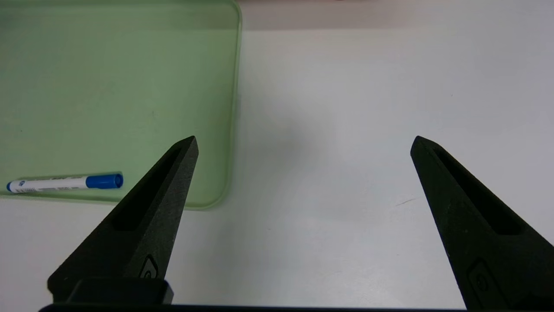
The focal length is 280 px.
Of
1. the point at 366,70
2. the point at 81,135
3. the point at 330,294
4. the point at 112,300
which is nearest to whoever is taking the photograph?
the point at 112,300

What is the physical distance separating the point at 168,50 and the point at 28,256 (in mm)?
309

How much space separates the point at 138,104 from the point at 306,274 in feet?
0.96

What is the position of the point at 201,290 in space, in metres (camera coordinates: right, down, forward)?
(-0.088, 0.150, 0.318)

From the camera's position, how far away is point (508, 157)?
30.6 cm

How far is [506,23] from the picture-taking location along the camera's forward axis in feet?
1.08

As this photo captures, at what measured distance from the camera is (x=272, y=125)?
0.34 meters

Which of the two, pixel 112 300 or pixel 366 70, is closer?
pixel 112 300

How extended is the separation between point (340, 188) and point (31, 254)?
1.267 feet

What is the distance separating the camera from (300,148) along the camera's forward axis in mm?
330

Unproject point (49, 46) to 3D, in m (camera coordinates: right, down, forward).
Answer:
(-0.316, -0.153, 0.383)

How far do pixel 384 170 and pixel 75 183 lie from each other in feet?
1.21

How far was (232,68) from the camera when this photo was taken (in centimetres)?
35.2

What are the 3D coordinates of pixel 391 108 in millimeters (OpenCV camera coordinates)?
(131, -58, 327)

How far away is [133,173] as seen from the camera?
13.57 inches

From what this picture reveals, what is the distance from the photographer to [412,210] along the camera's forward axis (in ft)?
1.01

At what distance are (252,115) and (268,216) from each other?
0.12m

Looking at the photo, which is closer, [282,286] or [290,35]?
[282,286]

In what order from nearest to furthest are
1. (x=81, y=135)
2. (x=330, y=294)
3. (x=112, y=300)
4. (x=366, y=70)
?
(x=112, y=300) → (x=330, y=294) → (x=366, y=70) → (x=81, y=135)

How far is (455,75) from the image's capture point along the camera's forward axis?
1.066 feet

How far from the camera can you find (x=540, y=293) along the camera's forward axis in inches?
2.48

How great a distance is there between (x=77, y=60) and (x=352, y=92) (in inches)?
14.39

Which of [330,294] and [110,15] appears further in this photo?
[110,15]
